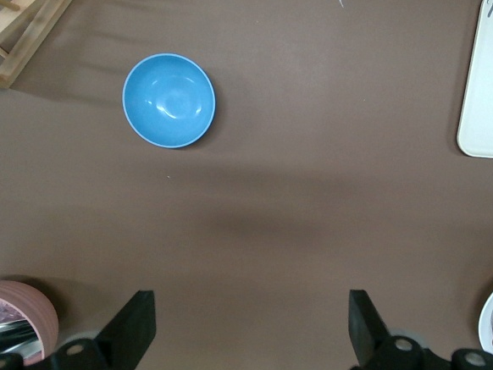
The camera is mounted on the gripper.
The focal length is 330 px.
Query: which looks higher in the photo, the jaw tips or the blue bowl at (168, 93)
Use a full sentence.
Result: In the photo, the blue bowl at (168, 93) appears higher than the jaw tips.
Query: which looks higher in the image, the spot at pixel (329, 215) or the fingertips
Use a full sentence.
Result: In the image, the spot at pixel (329, 215) appears higher than the fingertips.
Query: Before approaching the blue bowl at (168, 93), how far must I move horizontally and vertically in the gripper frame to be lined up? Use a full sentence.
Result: In the end effector's frame, pointing the fingers straight at the blue bowl at (168, 93) calls for a shift of 15.5 cm to the left and 15.5 cm up.
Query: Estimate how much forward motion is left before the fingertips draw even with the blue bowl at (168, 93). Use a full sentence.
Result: To be level with the blue bowl at (168, 93), the gripper must still advance 35.9 cm.
